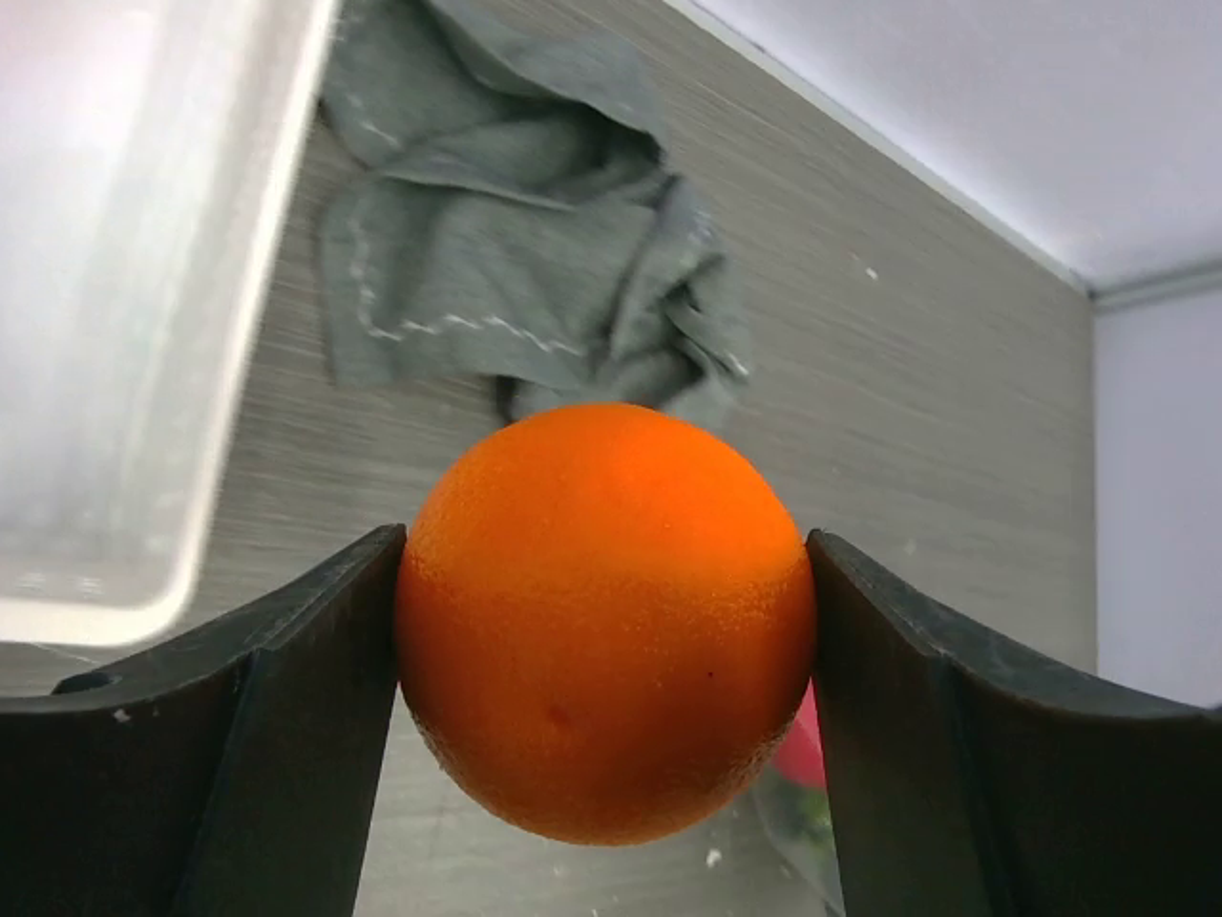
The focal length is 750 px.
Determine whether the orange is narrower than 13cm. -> yes
